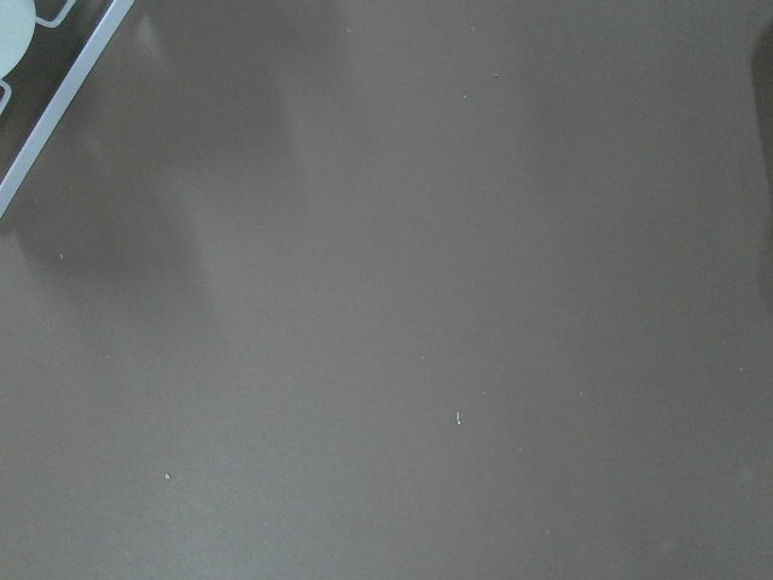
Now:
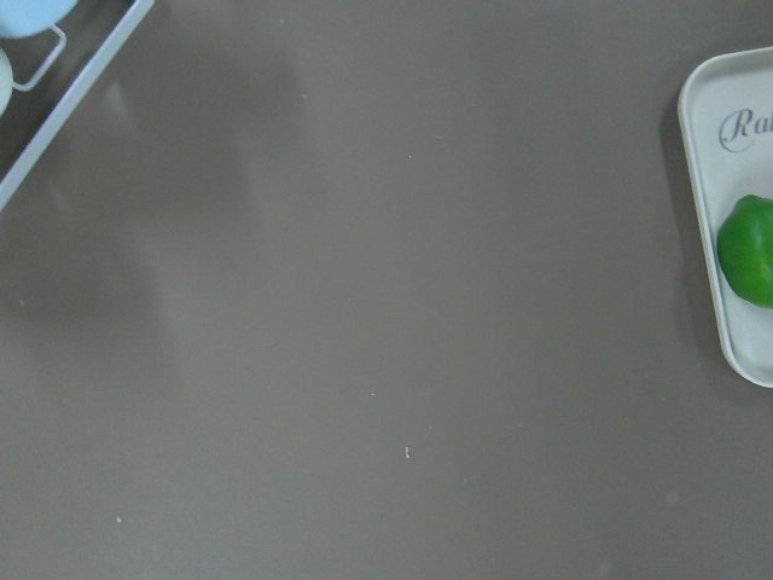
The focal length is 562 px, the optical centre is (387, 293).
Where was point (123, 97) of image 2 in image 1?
[156, 31]
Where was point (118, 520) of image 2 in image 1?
[167, 476]
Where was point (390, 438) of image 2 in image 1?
[442, 402]
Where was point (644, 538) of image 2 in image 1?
[712, 514]
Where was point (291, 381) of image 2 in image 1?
[339, 341]
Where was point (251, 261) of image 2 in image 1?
[296, 213]
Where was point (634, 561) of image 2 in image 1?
[700, 537]
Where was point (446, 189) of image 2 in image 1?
[510, 132]
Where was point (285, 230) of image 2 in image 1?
[332, 179]
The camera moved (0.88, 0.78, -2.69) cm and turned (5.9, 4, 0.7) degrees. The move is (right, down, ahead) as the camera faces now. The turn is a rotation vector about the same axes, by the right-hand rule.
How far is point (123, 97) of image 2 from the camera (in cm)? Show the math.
In image 1: (156, 31)
Lens distortion: small
Without the rotation = (156, 31) rotated by (-5.9, -4, -0.7) degrees = (117, 95)
Parallax in x = 117 - 123 = -6 px, too small to triangulate
Estimated depth ≈ 36.0 cm
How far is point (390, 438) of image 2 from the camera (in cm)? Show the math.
In image 1: (442, 402)
Lens distortion: small
Without the rotation = (442, 402) rotated by (-5.9, -4, -0.7) degrees = (405, 462)
Parallax in y = 462 - 438 = 24 px
Pixels from centre = 462 - 293 = 169 px
Depth = (focal length × move down - pixels from centre × move ahead) / parallax = (562 × 0.78 - 169 × (-2.69)) / 24 = (438.36 - (-454.61)) / 24 = 892.97 / 24 = 37.2 cm
